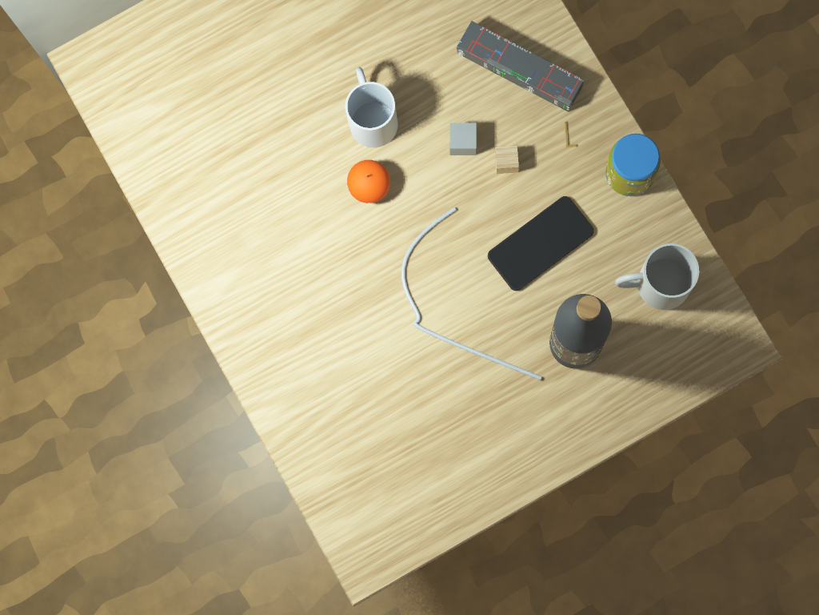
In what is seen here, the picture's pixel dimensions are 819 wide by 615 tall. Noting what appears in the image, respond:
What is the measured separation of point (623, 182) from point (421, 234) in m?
0.30

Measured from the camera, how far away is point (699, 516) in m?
3.28

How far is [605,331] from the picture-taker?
239.1 centimetres

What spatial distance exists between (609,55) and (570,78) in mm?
838

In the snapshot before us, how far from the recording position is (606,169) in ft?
8.55

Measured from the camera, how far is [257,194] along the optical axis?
2646mm

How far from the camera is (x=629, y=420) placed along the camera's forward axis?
257.0 centimetres

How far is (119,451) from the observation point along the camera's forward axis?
10.954 feet

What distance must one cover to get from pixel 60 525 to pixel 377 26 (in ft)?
3.94

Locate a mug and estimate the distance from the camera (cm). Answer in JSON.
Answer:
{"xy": [371, 113], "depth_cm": 265.7}

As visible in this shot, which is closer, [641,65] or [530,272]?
[530,272]

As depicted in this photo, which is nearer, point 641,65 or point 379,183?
point 379,183

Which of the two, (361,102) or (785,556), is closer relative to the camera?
(361,102)

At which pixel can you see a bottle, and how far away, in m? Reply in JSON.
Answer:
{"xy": [580, 331], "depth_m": 2.366}

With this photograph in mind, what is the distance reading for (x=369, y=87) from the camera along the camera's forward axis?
258.6cm

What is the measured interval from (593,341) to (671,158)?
1089mm

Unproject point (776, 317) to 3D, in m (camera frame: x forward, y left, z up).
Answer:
(3.338, -0.683, -0.019)

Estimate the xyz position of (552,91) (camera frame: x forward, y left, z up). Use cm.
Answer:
(262.2, -20.9, 31.5)

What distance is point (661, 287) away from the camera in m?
2.60
